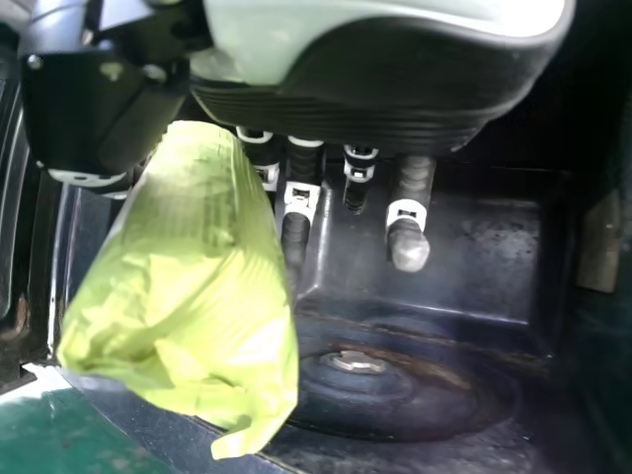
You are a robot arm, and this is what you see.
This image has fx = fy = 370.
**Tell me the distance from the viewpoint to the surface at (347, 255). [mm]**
450

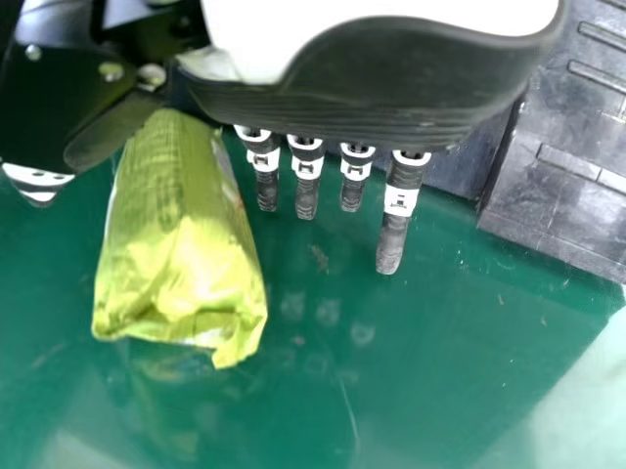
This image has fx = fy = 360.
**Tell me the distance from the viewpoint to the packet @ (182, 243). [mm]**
98

